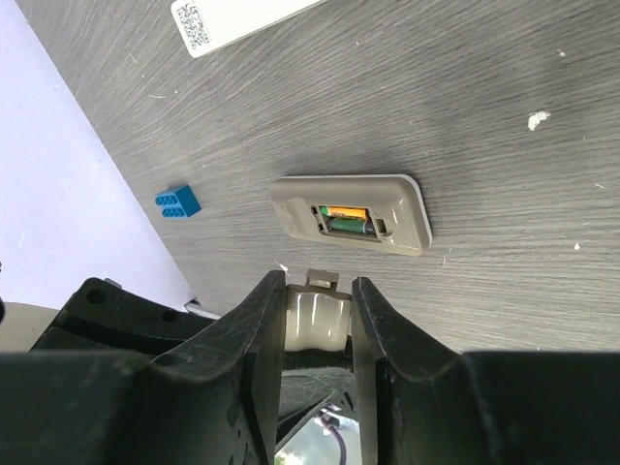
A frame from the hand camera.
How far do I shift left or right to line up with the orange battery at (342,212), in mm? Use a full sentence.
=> Seen from the wrist camera, the orange battery at (342,212) is offset from the fingertips by 11 mm right.
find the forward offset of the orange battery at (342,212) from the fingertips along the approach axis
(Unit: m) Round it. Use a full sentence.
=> Only counting the approach direction, the orange battery at (342,212) is forward of the fingertip plane by 0.10 m.
